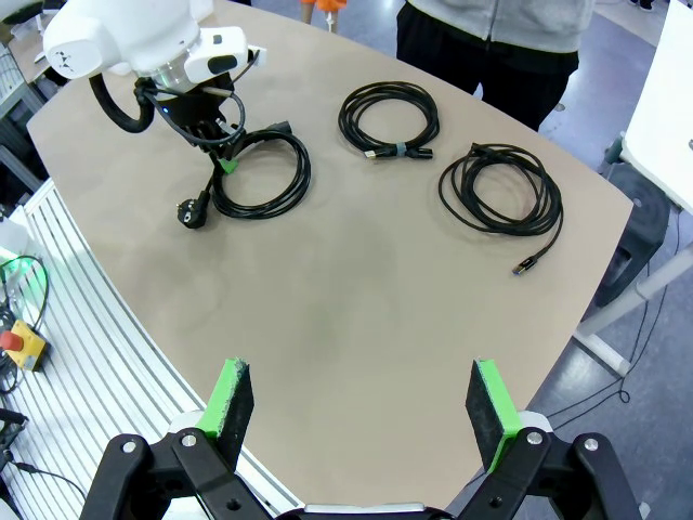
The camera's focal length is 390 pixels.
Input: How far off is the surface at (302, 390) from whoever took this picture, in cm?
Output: 42.4 centimeters
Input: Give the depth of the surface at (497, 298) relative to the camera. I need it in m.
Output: 0.446 meters
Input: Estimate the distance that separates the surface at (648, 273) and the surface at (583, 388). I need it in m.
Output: 0.596 meters
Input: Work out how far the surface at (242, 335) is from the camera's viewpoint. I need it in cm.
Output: 45.5 centimeters
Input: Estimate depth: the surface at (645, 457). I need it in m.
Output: 1.028 meters
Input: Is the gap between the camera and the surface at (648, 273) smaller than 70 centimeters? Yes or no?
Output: no
